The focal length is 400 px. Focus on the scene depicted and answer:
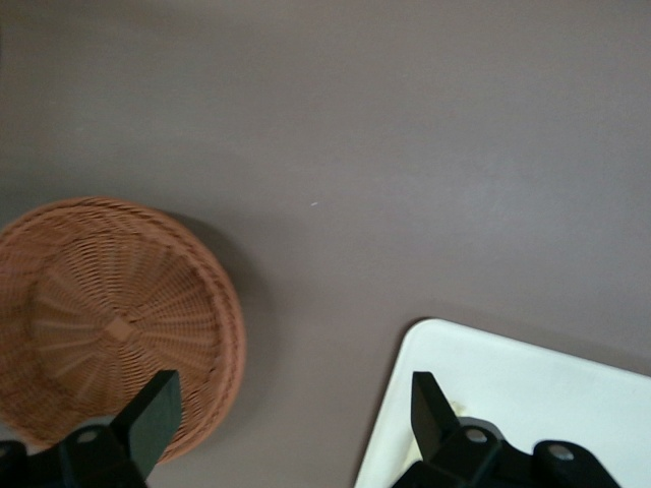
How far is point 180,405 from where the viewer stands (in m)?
0.150

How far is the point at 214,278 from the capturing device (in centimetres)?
38.8

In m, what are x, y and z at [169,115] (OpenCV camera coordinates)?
(-0.171, -0.144, 0.422)

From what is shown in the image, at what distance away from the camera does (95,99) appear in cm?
42.1

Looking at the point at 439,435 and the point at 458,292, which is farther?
the point at 458,292

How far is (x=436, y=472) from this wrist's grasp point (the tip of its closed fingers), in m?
0.087

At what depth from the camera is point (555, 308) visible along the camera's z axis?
44.6 centimetres

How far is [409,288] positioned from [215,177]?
0.813 feet

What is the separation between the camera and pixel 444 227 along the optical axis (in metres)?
0.435

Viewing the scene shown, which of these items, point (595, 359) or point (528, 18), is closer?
point (528, 18)

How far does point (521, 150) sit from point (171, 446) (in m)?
0.491

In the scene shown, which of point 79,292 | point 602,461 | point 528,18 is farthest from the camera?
point 602,461

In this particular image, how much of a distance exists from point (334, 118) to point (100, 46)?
25.8 cm

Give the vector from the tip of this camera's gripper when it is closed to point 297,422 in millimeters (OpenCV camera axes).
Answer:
(-25, 155, 307)

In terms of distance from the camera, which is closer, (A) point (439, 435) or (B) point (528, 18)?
(A) point (439, 435)

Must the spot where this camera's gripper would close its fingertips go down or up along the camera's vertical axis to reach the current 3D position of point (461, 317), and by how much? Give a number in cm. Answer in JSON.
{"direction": "down", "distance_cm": 2.6}

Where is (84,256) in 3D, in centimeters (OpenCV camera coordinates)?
(-26.8, 0.8, 43.1)

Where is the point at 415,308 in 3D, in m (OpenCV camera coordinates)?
(0.099, 0.067, 0.448)

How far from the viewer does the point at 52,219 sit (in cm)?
38.9

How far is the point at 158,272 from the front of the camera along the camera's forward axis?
1.413 feet

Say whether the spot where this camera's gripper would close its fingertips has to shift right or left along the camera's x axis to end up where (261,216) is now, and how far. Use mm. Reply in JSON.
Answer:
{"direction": "left", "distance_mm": 61}

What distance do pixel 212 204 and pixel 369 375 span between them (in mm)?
266

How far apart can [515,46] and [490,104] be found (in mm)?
63

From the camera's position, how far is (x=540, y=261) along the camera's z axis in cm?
43.9

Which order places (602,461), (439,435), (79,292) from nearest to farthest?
1. (439,435)
2. (79,292)
3. (602,461)

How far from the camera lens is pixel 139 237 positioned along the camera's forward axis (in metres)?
0.425

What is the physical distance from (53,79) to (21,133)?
69mm
